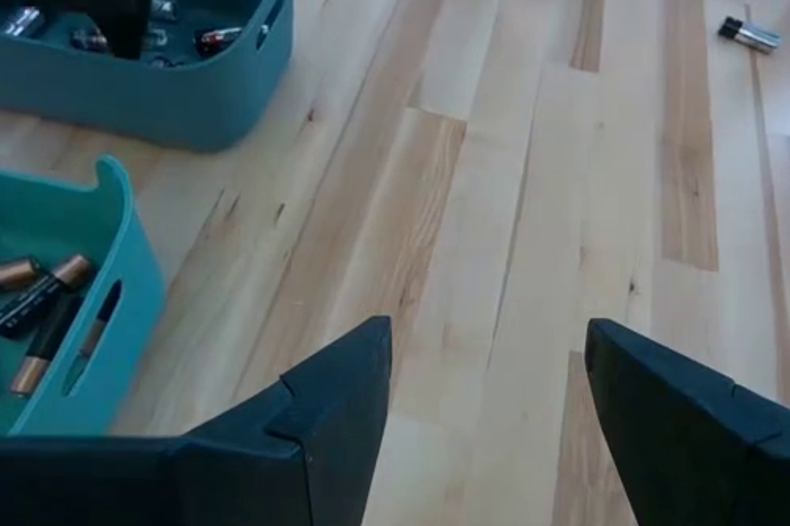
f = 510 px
Camera view: the copper-topped battery at 18,317 left or right of the gripper?
Answer:
left
Q: Based on the wrist camera image, which vertical direction must the end effector shift to point directly at the darker teal bin at 188,107?
Answer:
up
Teleop check — nudging the hand 29 centimetres forward, would it still be short of the darker teal bin at 188,107? Yes or no?
Answer:
No
